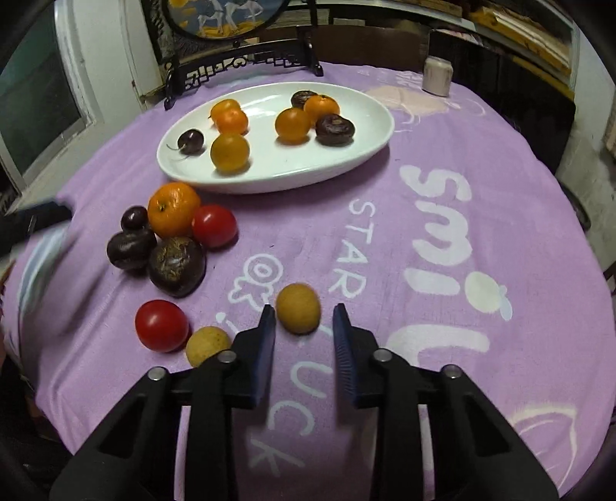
Prompt: Suppose the image is cut down the middle and the two halves trade places. Would the red tomato seen at (x=161, y=326) then sit in the right-hand half?
Response: yes

Prompt: If someone said the red tomato seen at (x=161, y=326) is nearer the camera than the yellow-orange round fruit seen at (x=292, y=126), would they be wrong or right?
Response: right

Prompt: To get the yellow longan seen at (x=298, y=306) sharp after focusing on the yellow-orange round fruit seen at (x=292, y=126), would the focus have to move closer in?
Response: yes

Prompt: Going by the picture, should the red tomato seen at (x=161, y=326) be shifted right or left to make it more off-centre?
Response: left

